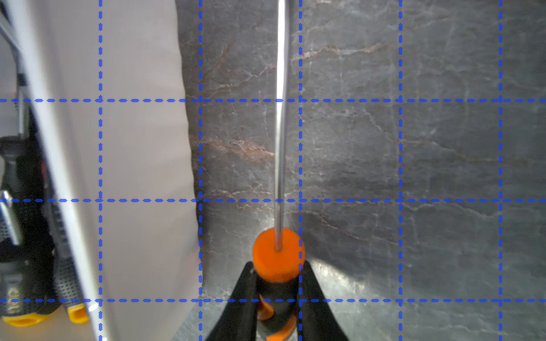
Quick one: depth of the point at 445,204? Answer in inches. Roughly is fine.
3
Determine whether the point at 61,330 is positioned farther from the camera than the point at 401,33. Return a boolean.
True
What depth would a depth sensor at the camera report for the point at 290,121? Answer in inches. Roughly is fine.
4
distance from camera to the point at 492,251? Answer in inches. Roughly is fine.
3
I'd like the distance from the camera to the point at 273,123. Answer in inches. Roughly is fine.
4
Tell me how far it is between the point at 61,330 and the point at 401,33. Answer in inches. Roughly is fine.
10
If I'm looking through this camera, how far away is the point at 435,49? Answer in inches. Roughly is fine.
3
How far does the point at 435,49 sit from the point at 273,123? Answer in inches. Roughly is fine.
3
